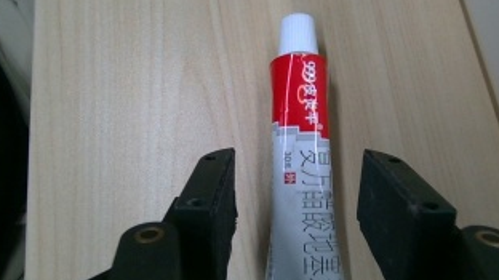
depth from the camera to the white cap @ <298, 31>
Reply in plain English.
Looks like 0.125 meters.
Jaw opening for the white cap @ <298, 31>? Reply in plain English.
The white cap @ <298, 31>: about 0.012 meters.
